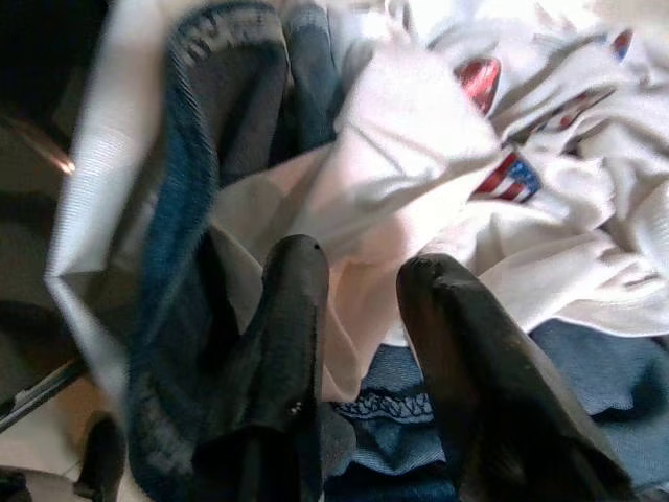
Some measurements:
<question>What depth does the camera see the surface at x=321, y=47 at?</question>
<answer>approx. 6.4 inches</answer>
<question>Estimate the camera's range to the white garment seen at x=418, y=157.</question>
<answer>approx. 6.0 inches</answer>
<question>please estimate depth for the surface at x=390, y=160</question>
<answer>approx. 5.9 inches</answer>
<question>How far off is the surface at x=569, y=60 from whoever took this picture?</question>
<answer>approx. 7.3 inches</answer>
<question>distance the white garment seen at x=418, y=157 and the surface at x=280, y=311</question>
<answer>approx. 4.0 inches</answer>
